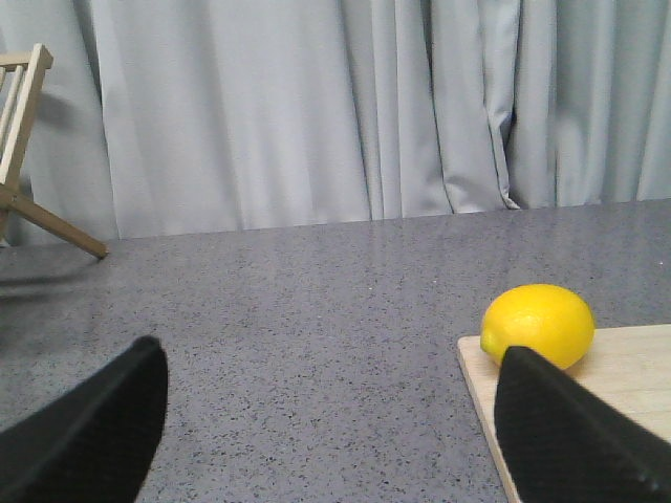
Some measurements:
[request] Determine whether the lemon seen at (546, 319) is positioned to the right of the gripper in the frame. Write 1 for yes and 0 for no.
[reply] 1
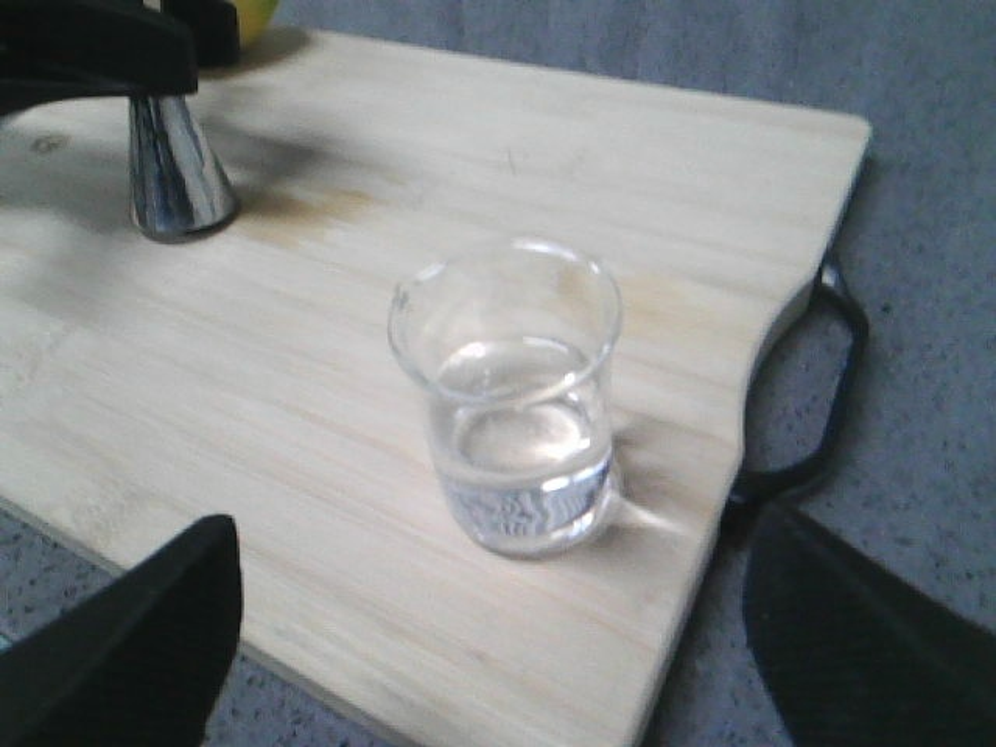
[request] Determine whether the black handle seen at (755, 486) is positioned to the right of the gripper in the frame. Write 1 for yes and 0 for no.
[reply] 1
